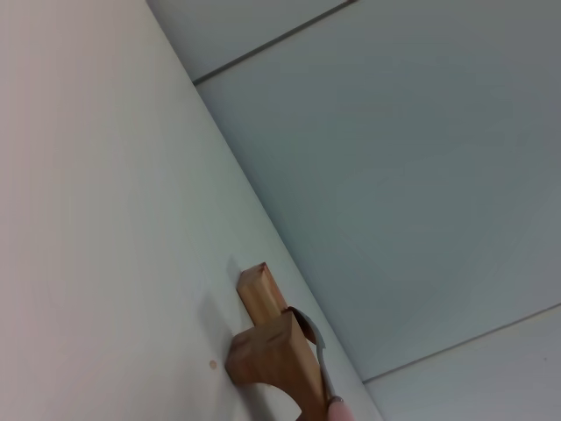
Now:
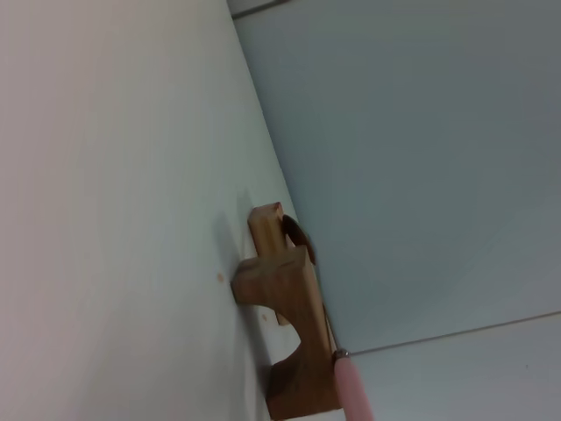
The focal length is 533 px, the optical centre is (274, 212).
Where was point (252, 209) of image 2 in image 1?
[240, 273]
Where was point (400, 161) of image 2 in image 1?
[380, 188]
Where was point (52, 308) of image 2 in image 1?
out of view
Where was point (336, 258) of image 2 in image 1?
[336, 289]
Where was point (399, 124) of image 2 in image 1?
[372, 154]
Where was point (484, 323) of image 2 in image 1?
[493, 327]
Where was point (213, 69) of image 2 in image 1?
[180, 149]
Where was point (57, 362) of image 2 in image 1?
out of view
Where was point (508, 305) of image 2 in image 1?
[513, 306]
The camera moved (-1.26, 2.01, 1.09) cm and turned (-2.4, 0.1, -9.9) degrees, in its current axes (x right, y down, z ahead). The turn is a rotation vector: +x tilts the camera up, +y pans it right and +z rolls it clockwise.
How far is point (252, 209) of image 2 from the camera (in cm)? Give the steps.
Match in image 1: (240, 273)
Lens distortion: small
Without the rotation = (240, 273) rotated by (2.4, -0.1, 9.9) degrees = (231, 244)
Disparity in y = 244 − 209 = 35 px
Pixels from centre = 244 − 212 = 32 px
Depth = (focal length × move down − pixels from centre × move ahead) ÷ disparity = (533 × 2.01 − 32 × 1.09) ÷ 35 = (1071.33 − 34.88) ÷ 35 = 1036.45 ÷ 35 = 29.6 cm
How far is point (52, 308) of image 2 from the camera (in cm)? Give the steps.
Match in image 1: out of view, so can't triangulate
Estimated depth ≈ 8.9 cm
